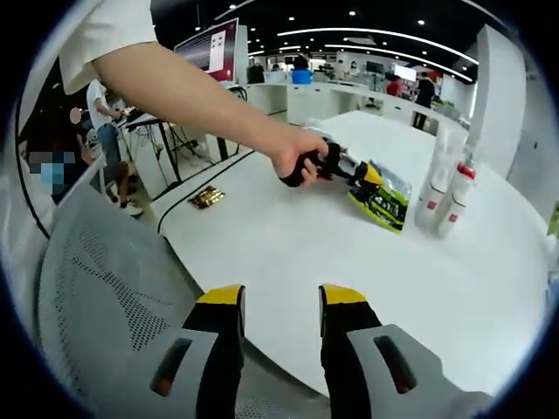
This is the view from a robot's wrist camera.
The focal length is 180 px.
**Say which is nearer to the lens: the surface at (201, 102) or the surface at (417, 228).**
surface at (201, 102)

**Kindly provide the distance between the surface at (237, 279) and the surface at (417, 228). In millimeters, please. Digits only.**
309

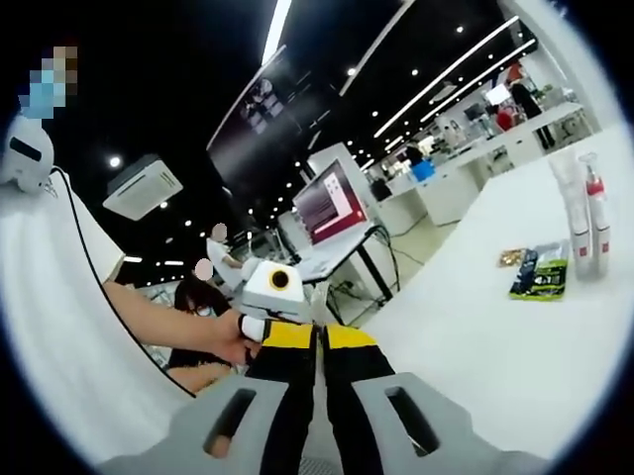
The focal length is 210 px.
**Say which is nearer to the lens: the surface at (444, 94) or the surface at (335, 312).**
surface at (335, 312)

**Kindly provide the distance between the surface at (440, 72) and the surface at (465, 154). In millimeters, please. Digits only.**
2666

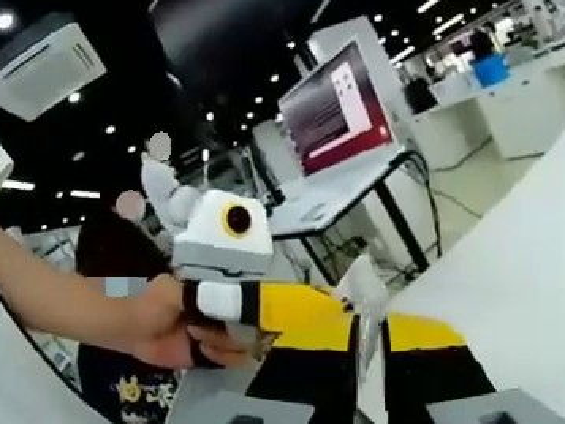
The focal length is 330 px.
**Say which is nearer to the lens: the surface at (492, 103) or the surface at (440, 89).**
surface at (492, 103)

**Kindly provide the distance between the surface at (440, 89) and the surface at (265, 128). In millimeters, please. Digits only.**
2833

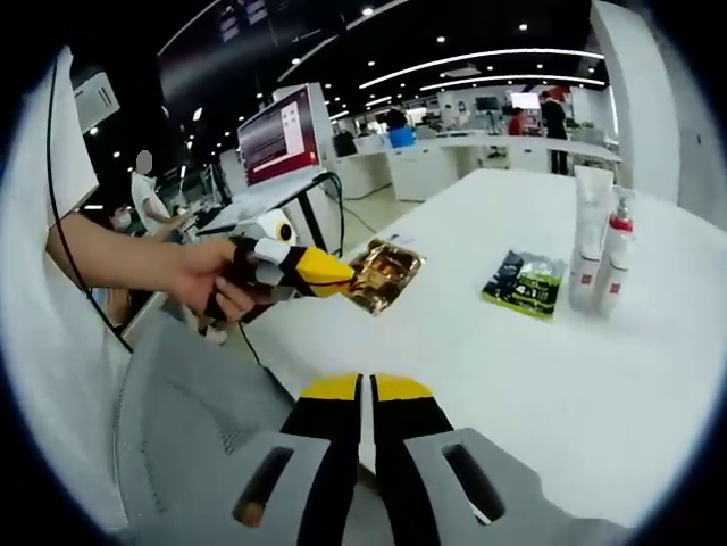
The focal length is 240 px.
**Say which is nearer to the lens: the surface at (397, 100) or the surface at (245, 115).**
surface at (245, 115)

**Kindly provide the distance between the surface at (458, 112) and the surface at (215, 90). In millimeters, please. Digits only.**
5138

